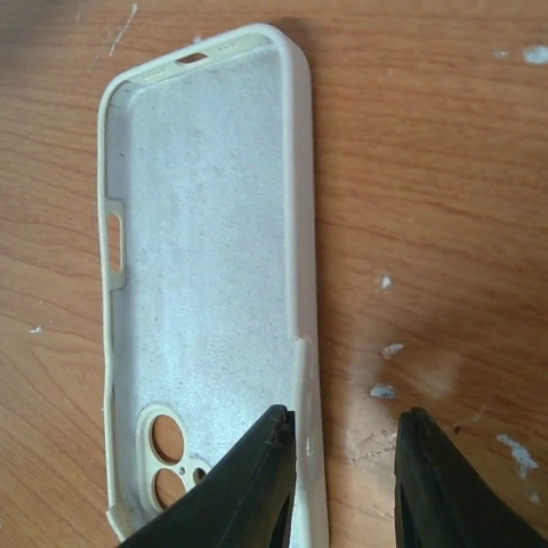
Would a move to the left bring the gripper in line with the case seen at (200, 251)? Yes
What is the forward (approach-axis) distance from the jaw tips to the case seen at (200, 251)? About 5.2 cm
